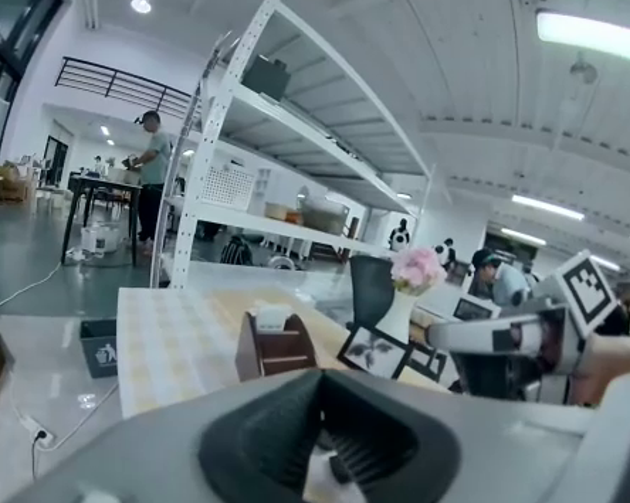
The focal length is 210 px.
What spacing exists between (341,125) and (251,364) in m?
1.69

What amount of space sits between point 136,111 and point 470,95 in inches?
253.45

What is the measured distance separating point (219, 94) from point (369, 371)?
2.927ft

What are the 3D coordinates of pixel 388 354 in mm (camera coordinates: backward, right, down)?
(-438, 166, 233)

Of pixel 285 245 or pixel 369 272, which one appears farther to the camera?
pixel 285 245

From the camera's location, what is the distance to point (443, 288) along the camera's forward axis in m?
1.57

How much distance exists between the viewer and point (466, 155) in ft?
9.67

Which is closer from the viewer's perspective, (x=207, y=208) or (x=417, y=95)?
(x=207, y=208)

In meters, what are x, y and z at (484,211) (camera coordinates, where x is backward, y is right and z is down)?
(-4.058, 3.787, -0.936)

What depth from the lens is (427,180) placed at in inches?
76.79

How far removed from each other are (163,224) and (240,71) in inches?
33.43

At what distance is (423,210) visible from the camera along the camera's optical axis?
2.04 m

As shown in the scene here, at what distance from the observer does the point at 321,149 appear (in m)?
0.94

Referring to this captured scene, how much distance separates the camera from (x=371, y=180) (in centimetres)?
124.5

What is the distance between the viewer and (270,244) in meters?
4.39

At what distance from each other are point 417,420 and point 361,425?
3.0 centimetres

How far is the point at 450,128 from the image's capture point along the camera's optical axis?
7.494 ft

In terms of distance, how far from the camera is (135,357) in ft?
0.95

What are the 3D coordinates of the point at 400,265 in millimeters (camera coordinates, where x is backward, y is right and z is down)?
(-477, 199, 32)

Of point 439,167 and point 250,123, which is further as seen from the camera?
point 439,167

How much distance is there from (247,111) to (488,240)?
569.1 cm

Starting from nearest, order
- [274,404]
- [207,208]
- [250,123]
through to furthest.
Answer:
1. [274,404]
2. [207,208]
3. [250,123]

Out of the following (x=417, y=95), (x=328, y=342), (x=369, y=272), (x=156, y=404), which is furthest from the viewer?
(x=417, y=95)
